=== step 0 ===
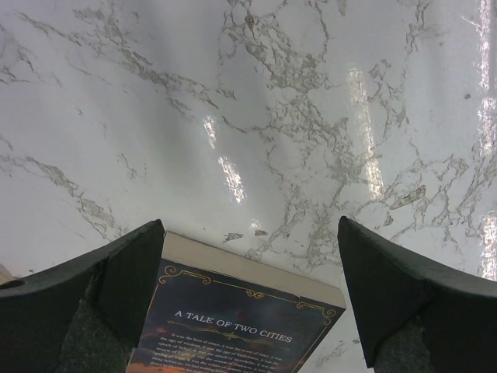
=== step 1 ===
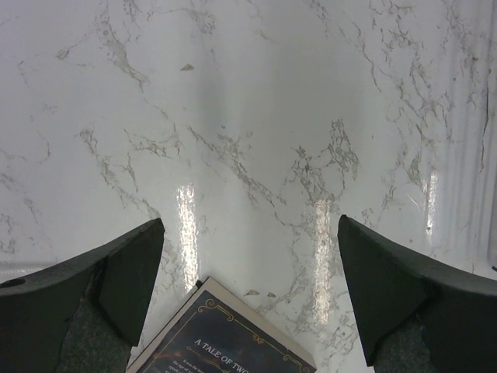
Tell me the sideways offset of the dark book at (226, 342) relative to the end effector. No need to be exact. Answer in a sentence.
For the fingers to line up with the dark book at (226, 342), the hand should shift 1 inch left.
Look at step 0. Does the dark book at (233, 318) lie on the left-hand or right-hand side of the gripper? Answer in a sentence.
The lateral correction needed for the dark book at (233, 318) is to the left.
